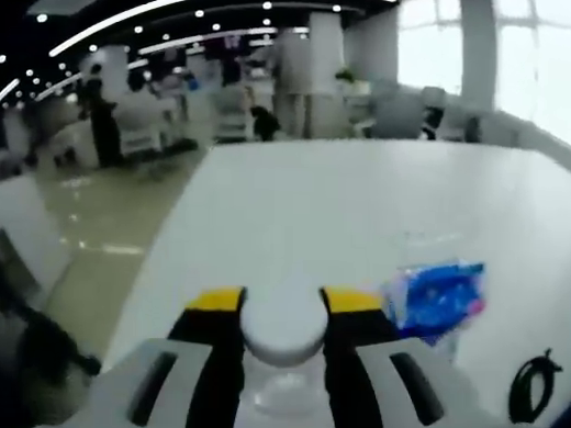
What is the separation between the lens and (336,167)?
2.147 feet

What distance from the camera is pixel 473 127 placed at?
1.46 meters

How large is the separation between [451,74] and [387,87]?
4.596 ft

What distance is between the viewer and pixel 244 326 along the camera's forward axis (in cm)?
8.2

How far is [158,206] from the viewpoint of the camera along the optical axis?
1949 mm

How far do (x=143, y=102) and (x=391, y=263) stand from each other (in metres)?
2.69

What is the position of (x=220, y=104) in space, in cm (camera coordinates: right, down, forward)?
(-65.1, -107.8, 207.5)

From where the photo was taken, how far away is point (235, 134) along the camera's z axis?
221.3cm

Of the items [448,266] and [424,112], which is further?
[424,112]

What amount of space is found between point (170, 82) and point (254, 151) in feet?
9.26

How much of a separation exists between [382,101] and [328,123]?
0.97 m

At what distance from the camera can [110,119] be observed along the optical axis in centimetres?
222.1

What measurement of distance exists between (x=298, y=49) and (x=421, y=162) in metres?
2.01

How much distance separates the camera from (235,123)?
216.0cm

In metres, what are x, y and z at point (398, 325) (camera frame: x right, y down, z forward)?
(0.133, 0.135, 0.232)

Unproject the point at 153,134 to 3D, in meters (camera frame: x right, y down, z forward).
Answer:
(-1.439, -0.837, 2.132)

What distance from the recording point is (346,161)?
2.261 ft

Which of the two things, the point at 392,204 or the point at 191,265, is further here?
the point at 392,204

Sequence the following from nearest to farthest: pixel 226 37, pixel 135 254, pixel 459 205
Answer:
pixel 459 205 < pixel 135 254 < pixel 226 37

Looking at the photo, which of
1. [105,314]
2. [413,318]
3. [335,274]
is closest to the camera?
[413,318]

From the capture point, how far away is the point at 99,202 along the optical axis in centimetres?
200.5

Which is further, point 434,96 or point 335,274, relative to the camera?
point 434,96

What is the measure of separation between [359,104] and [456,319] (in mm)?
2959
